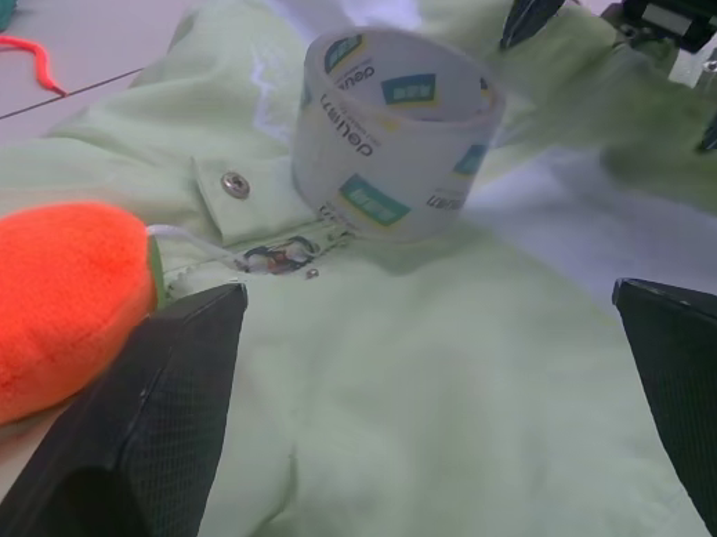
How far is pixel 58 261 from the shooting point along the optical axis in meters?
0.16

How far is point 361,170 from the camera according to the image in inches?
8.49

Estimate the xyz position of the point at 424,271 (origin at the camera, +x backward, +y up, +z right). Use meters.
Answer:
(-0.217, -0.001, 0.026)

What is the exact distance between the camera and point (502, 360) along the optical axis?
0.18m

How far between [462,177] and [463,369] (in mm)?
86

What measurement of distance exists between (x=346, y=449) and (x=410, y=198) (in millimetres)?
111

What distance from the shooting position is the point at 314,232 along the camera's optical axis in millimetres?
238

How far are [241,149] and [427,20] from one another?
15.4 centimetres

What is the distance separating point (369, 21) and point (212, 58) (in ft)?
0.34

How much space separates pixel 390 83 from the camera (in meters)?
0.25

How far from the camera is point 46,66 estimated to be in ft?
1.13

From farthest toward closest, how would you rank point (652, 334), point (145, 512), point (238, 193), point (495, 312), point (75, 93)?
point (75, 93) > point (238, 193) > point (495, 312) > point (652, 334) > point (145, 512)

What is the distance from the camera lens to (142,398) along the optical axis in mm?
63

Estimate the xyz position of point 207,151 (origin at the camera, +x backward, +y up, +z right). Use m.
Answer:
(-0.254, 0.055, -0.070)

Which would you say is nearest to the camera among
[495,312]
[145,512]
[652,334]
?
[145,512]

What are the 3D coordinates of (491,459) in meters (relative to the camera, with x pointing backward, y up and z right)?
(-0.147, -0.052, 0.036)

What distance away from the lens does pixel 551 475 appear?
0.477ft

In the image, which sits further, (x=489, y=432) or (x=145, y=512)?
(x=489, y=432)

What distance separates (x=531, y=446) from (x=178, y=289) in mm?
124

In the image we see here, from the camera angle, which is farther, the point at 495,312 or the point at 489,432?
the point at 495,312

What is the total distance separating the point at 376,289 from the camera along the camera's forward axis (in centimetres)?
20.5

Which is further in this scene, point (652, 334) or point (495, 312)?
point (495, 312)
